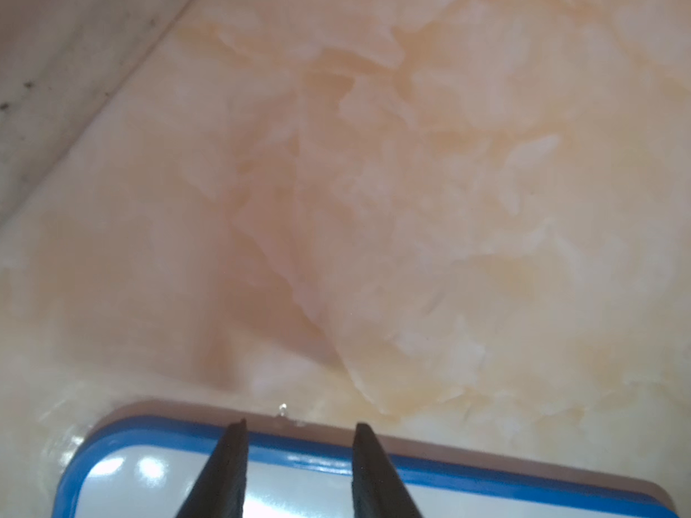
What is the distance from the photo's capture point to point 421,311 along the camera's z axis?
0.386 feet

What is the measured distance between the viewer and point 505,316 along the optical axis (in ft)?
0.412

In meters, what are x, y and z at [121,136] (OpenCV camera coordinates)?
(-0.057, -0.029, 0.088)

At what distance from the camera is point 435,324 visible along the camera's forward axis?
0.120 m

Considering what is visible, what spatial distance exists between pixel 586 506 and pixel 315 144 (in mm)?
146

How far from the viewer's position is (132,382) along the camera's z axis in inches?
3.90

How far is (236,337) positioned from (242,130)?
53 mm

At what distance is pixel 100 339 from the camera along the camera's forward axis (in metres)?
0.095

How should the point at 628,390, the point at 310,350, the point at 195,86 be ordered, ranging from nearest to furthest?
the point at 195,86 < the point at 310,350 < the point at 628,390

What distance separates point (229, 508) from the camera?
0.076 metres

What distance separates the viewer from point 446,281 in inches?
4.65

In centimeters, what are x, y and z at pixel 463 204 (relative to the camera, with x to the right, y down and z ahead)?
(3.4, -1.6, 11.5)

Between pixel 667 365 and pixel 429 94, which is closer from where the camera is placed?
pixel 429 94

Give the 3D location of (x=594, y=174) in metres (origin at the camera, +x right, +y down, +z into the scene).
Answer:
(0.076, -0.025, 0.125)

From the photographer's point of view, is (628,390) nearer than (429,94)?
No

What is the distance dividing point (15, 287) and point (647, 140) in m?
0.187

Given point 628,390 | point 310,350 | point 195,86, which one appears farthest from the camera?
point 628,390

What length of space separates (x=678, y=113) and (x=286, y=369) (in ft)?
0.472

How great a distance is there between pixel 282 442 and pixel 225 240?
5.8cm

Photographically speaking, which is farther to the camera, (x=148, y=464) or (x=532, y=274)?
(x=532, y=274)

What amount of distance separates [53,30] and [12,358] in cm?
7.7

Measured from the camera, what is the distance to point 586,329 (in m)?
0.134

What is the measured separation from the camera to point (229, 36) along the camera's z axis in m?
0.090
